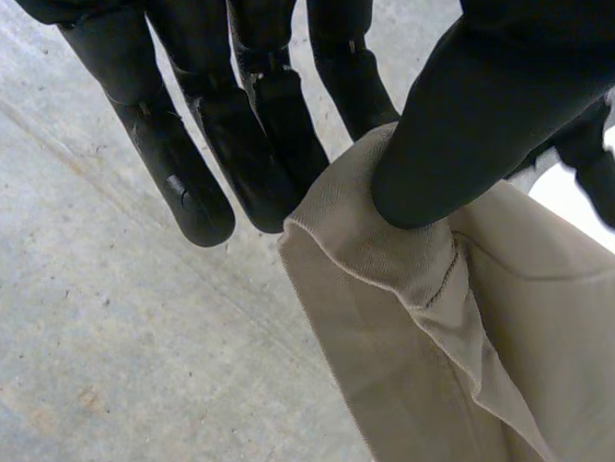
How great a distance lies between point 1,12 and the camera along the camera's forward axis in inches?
30.81

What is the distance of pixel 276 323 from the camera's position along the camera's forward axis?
72.6 cm

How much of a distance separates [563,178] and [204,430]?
794 mm

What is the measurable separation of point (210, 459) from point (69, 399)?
8.77 inches

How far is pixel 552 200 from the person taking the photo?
792 mm

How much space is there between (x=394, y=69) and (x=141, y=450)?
2.872ft

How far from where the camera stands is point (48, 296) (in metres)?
0.659

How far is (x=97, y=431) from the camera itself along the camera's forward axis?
24.35 inches

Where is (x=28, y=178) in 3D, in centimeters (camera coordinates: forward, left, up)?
(70.6, 45.1, 8.4)

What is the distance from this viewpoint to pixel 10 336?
0.630 m

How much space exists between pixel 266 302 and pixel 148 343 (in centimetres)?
19.5

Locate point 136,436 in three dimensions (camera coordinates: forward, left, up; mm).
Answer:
(627, 250, -300)

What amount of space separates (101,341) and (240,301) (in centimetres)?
21.7

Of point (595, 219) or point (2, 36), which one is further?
point (2, 36)

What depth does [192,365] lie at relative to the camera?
676mm

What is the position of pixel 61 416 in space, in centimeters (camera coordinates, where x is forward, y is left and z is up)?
(61.4, 35.0, -26.5)

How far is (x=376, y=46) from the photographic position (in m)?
0.968

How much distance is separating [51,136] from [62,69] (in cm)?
13.4

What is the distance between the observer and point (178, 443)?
637 mm

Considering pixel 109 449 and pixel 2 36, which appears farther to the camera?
pixel 2 36
